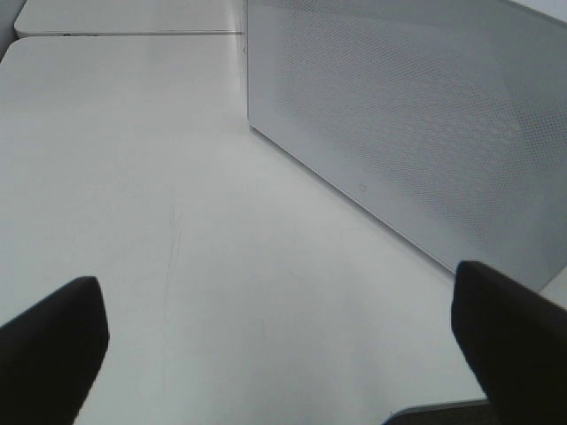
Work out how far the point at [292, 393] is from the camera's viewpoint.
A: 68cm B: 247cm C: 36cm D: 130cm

C

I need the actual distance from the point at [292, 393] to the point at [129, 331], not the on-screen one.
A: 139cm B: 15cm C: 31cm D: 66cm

B

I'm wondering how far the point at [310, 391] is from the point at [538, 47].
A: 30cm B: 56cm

A

